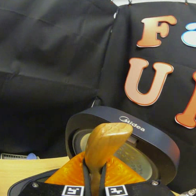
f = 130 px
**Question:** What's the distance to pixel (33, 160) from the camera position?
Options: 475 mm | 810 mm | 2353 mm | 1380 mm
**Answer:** 475 mm

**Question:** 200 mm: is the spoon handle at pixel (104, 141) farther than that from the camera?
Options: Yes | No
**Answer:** No

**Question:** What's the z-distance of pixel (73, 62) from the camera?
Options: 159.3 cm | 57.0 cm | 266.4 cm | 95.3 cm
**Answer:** 95.3 cm

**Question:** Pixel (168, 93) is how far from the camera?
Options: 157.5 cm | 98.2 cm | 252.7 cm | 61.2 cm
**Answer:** 61.2 cm

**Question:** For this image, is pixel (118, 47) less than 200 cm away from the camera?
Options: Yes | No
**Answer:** Yes

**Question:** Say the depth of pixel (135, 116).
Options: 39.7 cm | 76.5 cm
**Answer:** 76.5 cm

